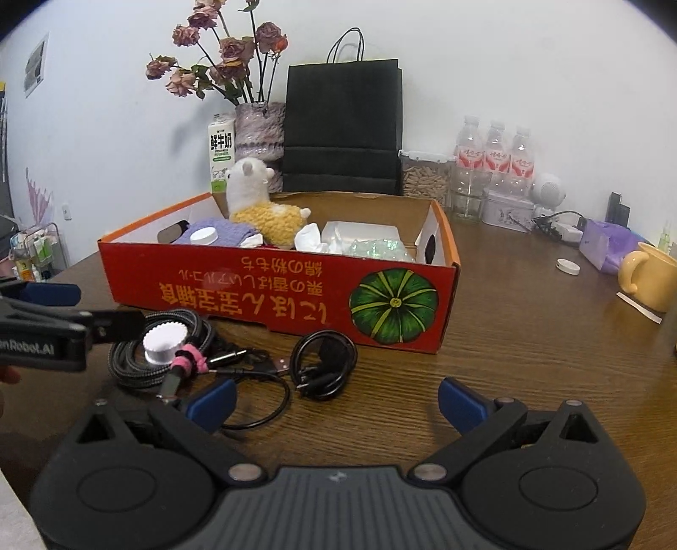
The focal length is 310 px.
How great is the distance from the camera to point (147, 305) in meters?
0.268

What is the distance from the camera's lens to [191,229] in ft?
1.158

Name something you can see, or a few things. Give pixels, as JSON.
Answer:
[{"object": "small black cable", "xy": [324, 364]}]

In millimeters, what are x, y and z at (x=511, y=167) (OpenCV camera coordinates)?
(381, -305, 574)

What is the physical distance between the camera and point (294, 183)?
0.675 metres

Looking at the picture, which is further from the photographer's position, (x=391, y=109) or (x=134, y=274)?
(x=391, y=109)

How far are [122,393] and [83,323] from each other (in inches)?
3.52

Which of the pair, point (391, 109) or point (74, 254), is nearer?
point (391, 109)

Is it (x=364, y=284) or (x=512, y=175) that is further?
(x=512, y=175)

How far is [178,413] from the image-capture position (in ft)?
0.257

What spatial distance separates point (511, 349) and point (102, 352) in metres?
0.348

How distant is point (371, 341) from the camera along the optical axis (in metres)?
0.230

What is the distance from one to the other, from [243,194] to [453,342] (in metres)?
0.299

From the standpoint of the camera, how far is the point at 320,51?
1.937ft

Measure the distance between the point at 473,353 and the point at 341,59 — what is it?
2.421ft

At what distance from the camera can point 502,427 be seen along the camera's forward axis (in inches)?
2.83

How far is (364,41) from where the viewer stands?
1.818 ft

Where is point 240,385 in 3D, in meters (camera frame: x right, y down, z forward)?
(-0.065, 0.053, 0.196)
